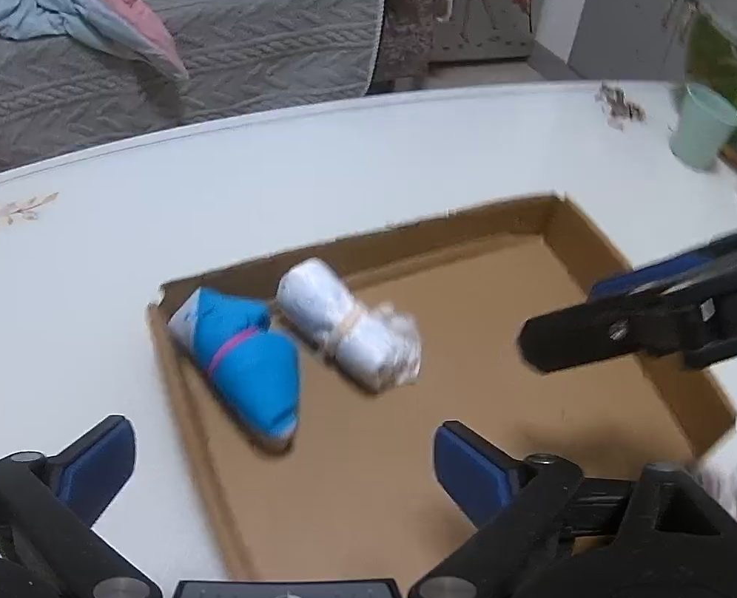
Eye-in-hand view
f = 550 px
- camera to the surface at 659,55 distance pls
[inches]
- 45.3in
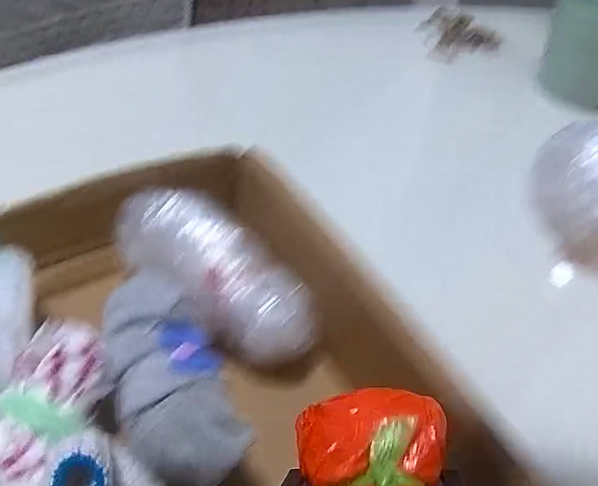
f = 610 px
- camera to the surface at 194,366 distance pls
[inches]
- 6.4in
